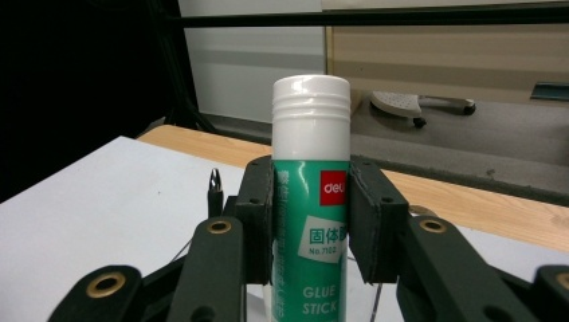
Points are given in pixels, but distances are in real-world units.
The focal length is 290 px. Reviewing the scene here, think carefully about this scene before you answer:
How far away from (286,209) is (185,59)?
181.1 centimetres

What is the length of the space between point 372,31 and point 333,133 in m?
1.30

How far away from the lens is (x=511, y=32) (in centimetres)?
102.1

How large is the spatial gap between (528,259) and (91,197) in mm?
539

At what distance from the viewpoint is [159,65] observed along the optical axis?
4.441 ft

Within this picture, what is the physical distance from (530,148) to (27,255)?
6.147 feet

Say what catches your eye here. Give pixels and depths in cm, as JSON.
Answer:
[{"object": "upright glue stick", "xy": [309, 201], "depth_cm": 8.8}]

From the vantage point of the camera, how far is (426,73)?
4.025 ft

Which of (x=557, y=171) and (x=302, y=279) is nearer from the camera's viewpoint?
(x=302, y=279)

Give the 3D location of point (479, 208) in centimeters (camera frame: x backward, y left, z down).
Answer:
(-36.2, -24.4, 6.0)

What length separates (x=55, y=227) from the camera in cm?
38.4

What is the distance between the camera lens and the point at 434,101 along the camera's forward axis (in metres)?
1.90

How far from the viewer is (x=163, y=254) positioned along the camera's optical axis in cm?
32.7

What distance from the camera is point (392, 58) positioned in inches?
49.27

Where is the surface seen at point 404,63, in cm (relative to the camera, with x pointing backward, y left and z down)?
(-124.2, -51.6, -41.5)

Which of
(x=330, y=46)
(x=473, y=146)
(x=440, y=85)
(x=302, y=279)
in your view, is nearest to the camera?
(x=302, y=279)

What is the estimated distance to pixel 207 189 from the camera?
41.5cm

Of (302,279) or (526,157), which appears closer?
(302,279)
